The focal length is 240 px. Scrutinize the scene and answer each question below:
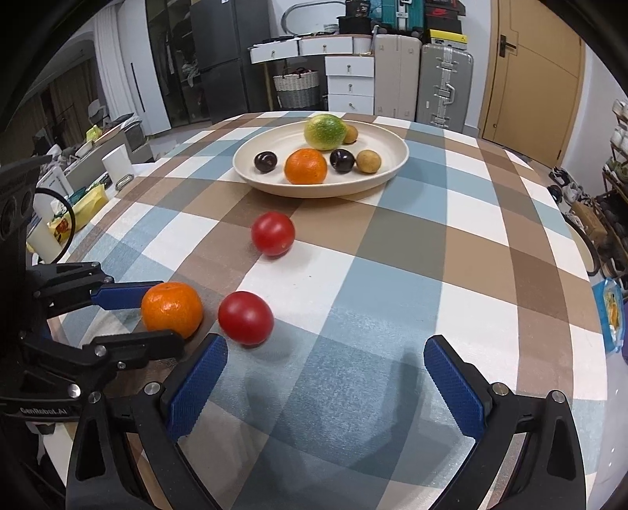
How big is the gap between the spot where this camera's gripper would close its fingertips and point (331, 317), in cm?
1.7

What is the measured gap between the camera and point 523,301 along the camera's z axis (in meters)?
0.138

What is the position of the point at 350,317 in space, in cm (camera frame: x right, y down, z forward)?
(1.5, 2.8, 14.3)

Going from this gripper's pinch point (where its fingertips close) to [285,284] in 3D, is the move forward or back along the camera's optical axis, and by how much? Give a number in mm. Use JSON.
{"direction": "forward", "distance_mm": 31}

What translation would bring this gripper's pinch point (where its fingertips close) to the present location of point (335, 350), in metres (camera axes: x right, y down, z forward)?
(0.005, 0.008, 0.001)

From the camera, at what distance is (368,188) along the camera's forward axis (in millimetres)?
201

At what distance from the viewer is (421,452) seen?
9.0 centimetres

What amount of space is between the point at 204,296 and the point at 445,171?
0.956 feet

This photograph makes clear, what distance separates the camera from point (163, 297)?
11.6cm

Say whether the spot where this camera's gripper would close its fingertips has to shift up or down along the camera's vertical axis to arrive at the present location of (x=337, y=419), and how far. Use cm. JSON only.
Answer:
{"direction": "down", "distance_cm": 3.8}

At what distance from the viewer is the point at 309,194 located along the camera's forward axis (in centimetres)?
19.4

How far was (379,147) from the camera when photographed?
0.905ft

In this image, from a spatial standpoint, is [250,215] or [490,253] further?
[250,215]

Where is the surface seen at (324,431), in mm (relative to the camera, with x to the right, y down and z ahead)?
(-1, 81, 102)

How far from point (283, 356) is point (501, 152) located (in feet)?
1.579

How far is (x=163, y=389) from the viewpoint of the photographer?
66 mm

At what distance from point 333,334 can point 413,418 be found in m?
0.066

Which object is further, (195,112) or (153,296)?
(195,112)

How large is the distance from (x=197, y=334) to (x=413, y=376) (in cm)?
13.5

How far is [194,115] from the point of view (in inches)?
76.14

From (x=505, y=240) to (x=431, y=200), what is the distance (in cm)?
8.4

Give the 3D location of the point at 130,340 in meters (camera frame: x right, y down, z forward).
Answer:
(-0.101, 0.035, 0.090)

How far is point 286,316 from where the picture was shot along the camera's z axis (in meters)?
0.145

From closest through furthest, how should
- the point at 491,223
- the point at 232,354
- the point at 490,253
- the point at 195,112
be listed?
the point at 232,354, the point at 490,253, the point at 491,223, the point at 195,112

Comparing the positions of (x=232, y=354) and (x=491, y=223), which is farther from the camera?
(x=491, y=223)

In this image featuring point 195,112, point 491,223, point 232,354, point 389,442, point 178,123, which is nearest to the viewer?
point 389,442

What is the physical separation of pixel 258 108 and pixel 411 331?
7.506 feet
